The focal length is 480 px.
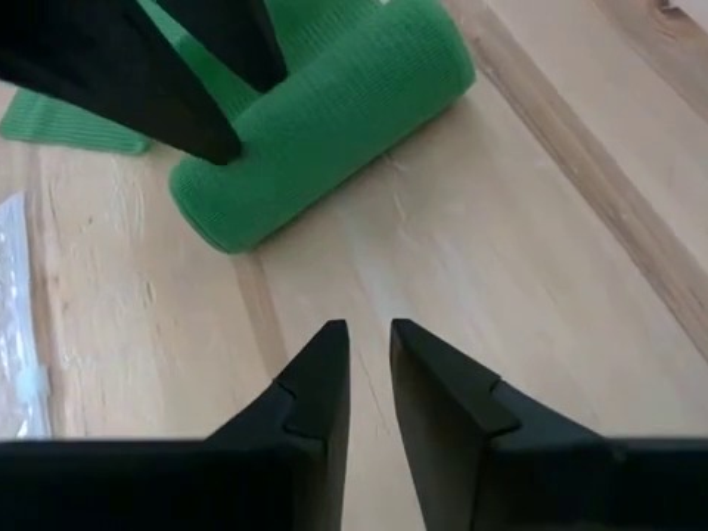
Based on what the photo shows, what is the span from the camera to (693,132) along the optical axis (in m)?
0.150

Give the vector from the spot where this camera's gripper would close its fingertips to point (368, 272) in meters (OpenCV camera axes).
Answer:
(0.002, -0.016, 0.058)

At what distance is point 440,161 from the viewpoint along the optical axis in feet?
0.566

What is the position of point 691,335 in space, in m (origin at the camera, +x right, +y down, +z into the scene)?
(0.090, 0.019, 0.133)

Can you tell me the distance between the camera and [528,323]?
14.6cm

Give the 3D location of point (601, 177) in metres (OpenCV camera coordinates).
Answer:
(0.077, -0.027, 0.153)

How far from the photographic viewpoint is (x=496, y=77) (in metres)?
0.177

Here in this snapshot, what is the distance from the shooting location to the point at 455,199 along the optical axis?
0.166m

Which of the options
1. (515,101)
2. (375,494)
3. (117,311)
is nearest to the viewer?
(375,494)

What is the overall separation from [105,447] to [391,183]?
0.152 metres

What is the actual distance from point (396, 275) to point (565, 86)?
0.087m

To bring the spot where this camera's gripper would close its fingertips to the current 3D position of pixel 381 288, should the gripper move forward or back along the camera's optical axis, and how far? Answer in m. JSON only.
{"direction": "forward", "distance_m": 0.054}

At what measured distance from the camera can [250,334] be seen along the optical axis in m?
0.174

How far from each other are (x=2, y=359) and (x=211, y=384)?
0.117m

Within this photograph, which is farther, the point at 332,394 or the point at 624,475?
the point at 332,394

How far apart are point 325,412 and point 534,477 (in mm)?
27

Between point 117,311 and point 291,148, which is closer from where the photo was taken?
point 291,148

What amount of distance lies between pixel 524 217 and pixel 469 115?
0.045m

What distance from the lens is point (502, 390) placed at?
0.072 meters

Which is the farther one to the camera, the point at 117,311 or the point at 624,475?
the point at 117,311

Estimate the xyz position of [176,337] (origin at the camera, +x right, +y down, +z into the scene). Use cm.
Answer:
(-7.0, 2.8, 18.3)

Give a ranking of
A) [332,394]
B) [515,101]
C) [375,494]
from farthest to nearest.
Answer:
[515,101] → [375,494] → [332,394]

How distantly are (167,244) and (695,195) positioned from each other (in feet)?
0.617

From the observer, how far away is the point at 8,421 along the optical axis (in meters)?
0.196

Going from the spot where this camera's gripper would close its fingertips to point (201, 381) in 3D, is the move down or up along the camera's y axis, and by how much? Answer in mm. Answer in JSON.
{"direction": "down", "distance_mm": 25}

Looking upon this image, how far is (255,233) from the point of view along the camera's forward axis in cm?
16.8

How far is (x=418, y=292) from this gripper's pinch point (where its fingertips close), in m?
0.054
